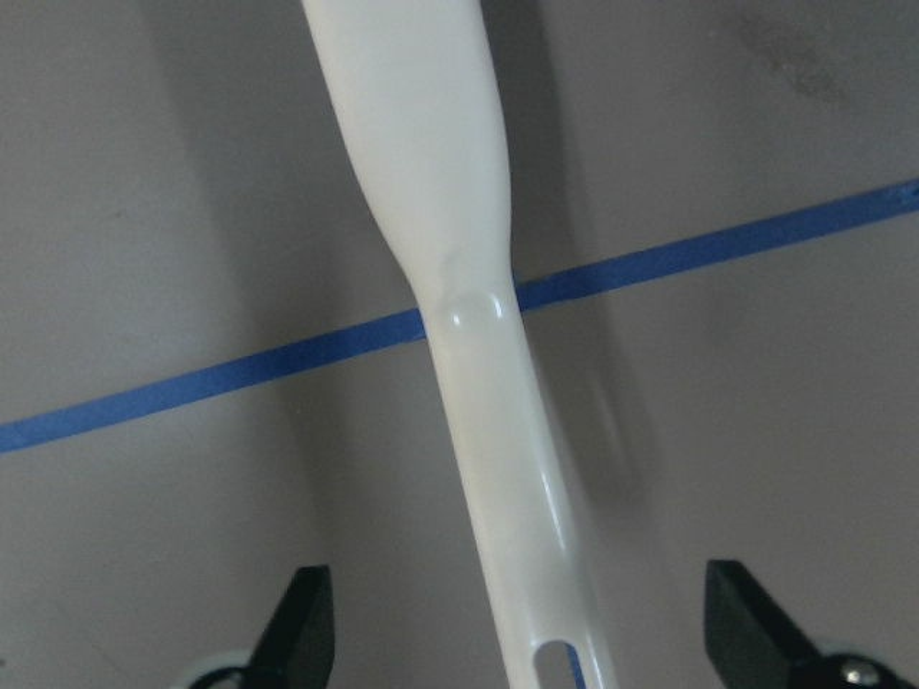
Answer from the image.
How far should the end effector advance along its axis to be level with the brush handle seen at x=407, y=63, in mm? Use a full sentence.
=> The approach-axis offset between the TCP and the brush handle seen at x=407, y=63 is 19 mm.
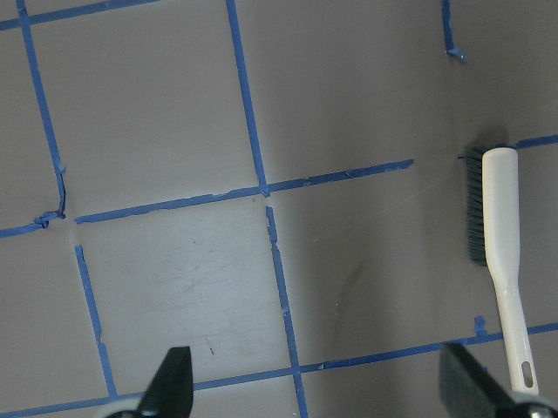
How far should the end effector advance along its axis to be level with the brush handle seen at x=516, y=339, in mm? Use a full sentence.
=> The approach-axis offset between the TCP and the brush handle seen at x=516, y=339 is 296 mm.
